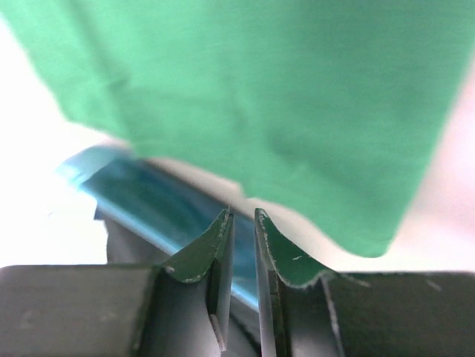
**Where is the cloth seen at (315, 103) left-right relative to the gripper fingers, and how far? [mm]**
37 mm to the right

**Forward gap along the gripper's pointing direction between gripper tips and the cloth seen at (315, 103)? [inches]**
1.8 in

